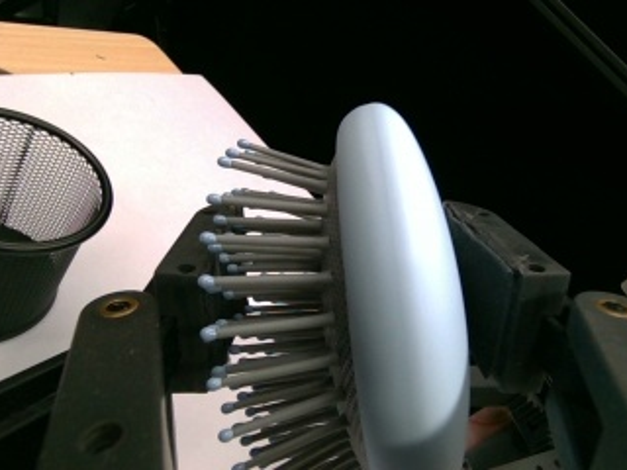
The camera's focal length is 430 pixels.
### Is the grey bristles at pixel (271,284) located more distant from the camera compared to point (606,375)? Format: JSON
{"answer": true}

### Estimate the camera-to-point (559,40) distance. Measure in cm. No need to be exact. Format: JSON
{"answer_cm": 85}

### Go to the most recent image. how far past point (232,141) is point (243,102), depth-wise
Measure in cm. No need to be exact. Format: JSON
{"answer_cm": 74}

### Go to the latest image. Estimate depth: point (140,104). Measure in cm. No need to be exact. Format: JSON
{"answer_cm": 45}

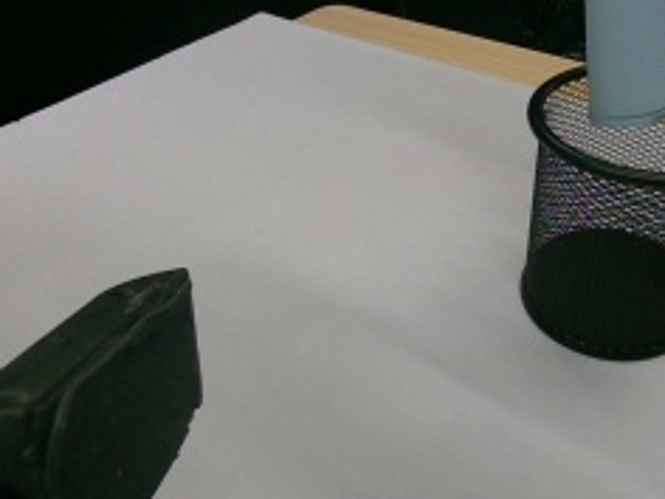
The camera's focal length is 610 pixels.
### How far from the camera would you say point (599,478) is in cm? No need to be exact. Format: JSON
{"answer_cm": 21}

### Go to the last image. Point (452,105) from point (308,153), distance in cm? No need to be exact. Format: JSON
{"answer_cm": 11}

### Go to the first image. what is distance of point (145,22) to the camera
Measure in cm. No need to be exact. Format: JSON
{"answer_cm": 126}

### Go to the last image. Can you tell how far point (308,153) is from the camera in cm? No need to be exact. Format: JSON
{"answer_cm": 41}

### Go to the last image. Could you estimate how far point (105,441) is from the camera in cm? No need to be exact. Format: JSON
{"answer_cm": 7}

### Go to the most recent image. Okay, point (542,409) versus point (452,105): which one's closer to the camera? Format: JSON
{"answer": "point (542,409)"}

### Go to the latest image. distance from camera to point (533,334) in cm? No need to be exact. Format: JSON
{"answer_cm": 27}

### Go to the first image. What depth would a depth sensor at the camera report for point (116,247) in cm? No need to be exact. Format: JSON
{"answer_cm": 33}

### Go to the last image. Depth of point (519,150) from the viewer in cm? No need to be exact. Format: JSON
{"answer_cm": 38}

